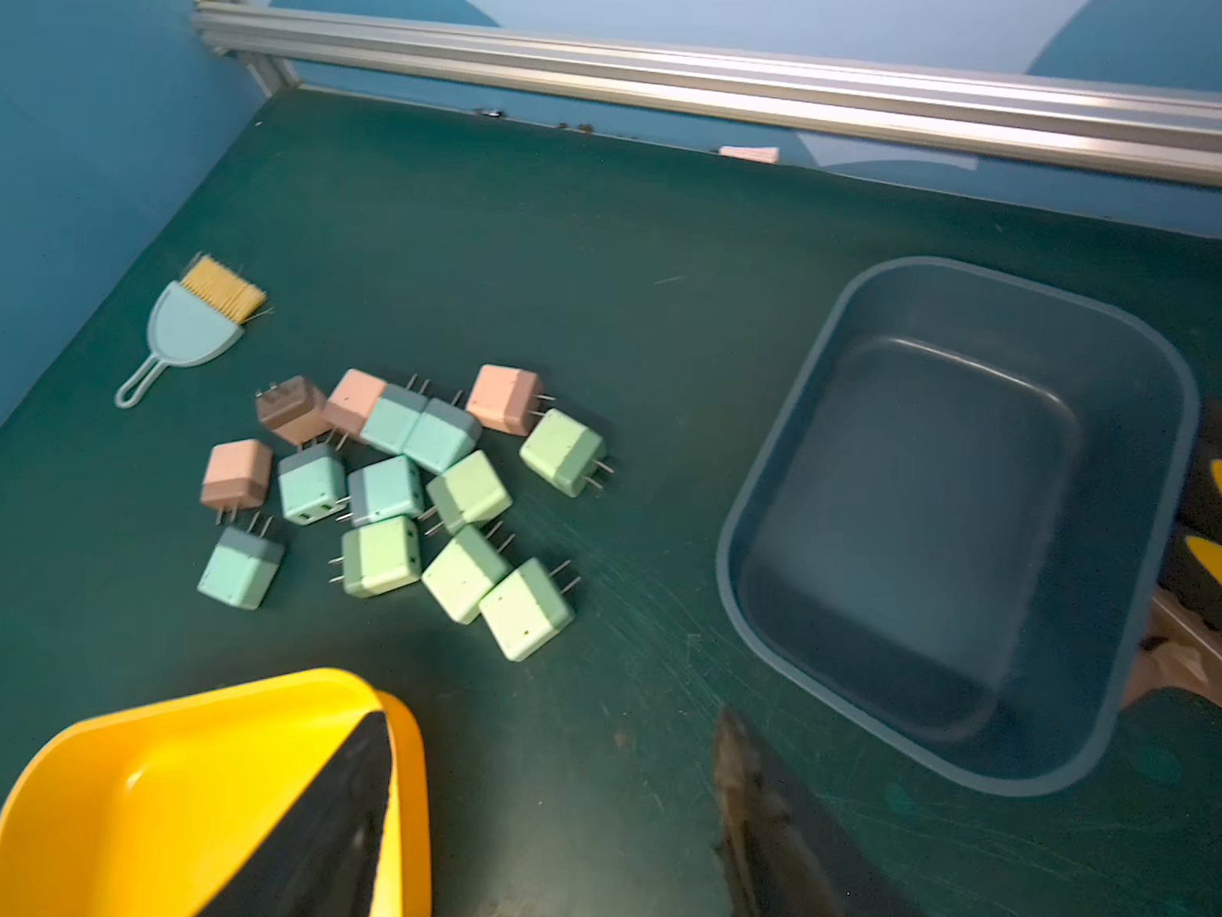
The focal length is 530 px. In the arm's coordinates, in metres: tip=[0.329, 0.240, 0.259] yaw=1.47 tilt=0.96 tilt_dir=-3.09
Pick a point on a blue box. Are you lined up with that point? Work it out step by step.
Blue box: at (932, 491)
Going straight down, the gripper lands at: (631, 750)
Gap right in the picture ≈ 0.192 m
Gap up in the picture ≈ 0.132 m
Picture right, in the arm's axes = (cos(yaw), sin(yaw)) = (cos(1.47), sin(1.47)) = (0.101, 0.995)
Picture up, in the arm's axes = (-sin(yaw), cos(yaw)) = (-0.995, 0.101)
Move = gap right × picture right + gap up × picture up = 0.192 × (0.101, 0.995) + 0.132 × (-0.995, 0.101) = (-0.112, 0.204) m
Goal = tip + move = (0.329, 0.240) + (-0.112, 0.204) = (0.217, 0.444) m
Length of the move = √((-0.112)² + 0.204²) = 0.233 m
Lined up (within 0.02 m)? 0.233 ≥ 0.02, so no
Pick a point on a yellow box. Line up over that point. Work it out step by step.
Yellow box: at (151, 804)
Going straight down, the gripper lands at: (631, 750)
Gap right in the picture ≈ -0.319 m
Gap up in the picture ≈ -0.033 m
Picture right, in the arm's axes = (cos(yaw), sin(yaw)) = (cos(1.47), sin(1.47)) = (0.101, 0.995)
Picture up, in the arm's axes = (-sin(yaw), cos(yaw)) = (-0.995, 0.101)
Move = gap right × picture right + gap up × picture up = -0.319 × (0.101, 0.995) + (-0.033) × (-0.995, 0.101) = (0.001, -0.321) m
Goal = tip + move = (0.329, 0.240) + (0.001, -0.321) = (0.330, -0.081) m
Length of the move = √(0.001² + (-0.321)²) = 0.321 m
Lined up already (within 0.02 m)? 0.321 ≥ 0.02, so no
